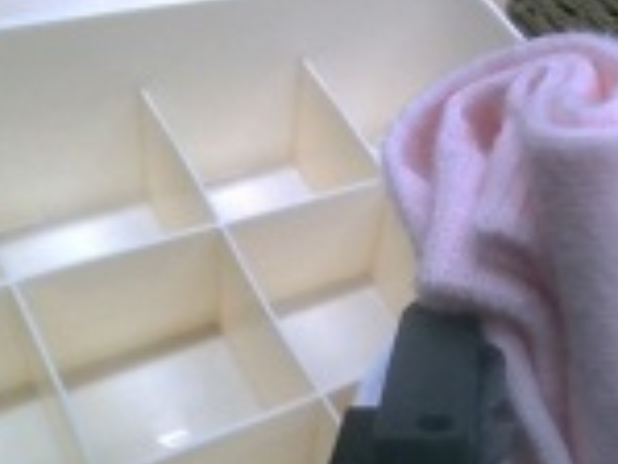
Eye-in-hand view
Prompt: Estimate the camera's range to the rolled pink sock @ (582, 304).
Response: Approx. 81 mm.

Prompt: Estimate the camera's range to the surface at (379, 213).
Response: Approx. 300 mm.

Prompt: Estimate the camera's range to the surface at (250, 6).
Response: Approx. 302 mm.

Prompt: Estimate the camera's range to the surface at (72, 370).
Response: Approx. 287 mm.

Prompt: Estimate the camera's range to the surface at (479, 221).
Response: Approx. 88 mm.

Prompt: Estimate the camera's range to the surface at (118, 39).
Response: Approx. 291 mm.

